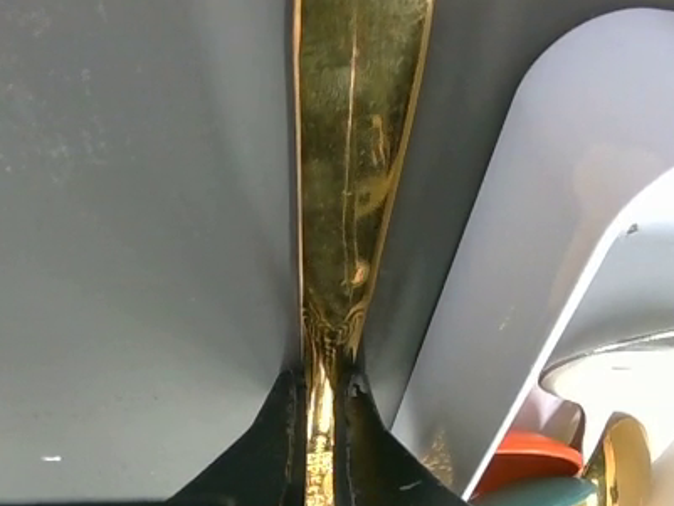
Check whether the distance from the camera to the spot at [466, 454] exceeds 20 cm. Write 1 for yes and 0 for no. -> 0
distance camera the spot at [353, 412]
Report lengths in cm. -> ~11.2 cm.
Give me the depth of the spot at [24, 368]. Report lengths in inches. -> ~5.3 in.
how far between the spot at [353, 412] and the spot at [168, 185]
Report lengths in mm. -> ~50 mm.
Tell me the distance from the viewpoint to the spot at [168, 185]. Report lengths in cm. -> ~11.0 cm.
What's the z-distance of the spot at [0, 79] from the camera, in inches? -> ~3.7 in.
